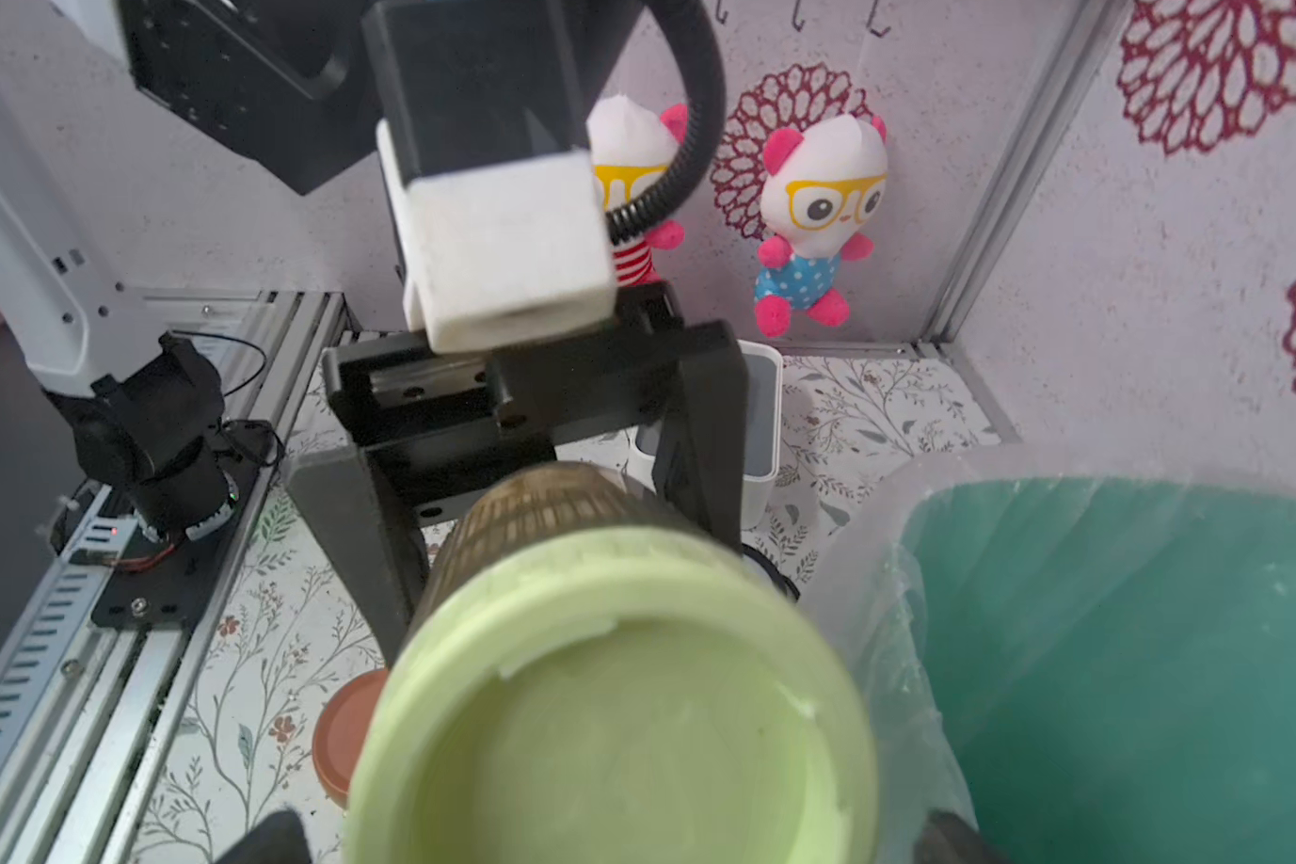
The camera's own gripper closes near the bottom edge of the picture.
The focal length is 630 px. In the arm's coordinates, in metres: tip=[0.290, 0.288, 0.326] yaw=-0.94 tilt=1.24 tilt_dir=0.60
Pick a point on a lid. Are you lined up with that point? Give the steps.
Lid: pixel (618, 821)
Spot straight below the gripper: (618, 853)
Offset right in the image ≈ -0.001 m
Offset up in the image ≈ 0.000 m
Image right, in the arm's axes = (cos(yaw), sin(yaw)) = (cos(-0.94), sin(-0.94)) = (0.590, -0.808)
Image up, in the arm's axes = (-sin(yaw), cos(yaw)) = (0.808, 0.590)
Move = offset right × image right + offset up × image up = -0.001 × (0.590, -0.808) + 0.000 × (0.808, 0.590) = (-0.001, 0.001) m
New position = tip + move = (0.290, 0.288) + (-0.001, 0.001) = (0.289, 0.289) m
Length of the move = √((-0.001)² + 0.001²) = 0.001 m
Lined up (within 0.02 m)? 0.001 < 0.02, so yes
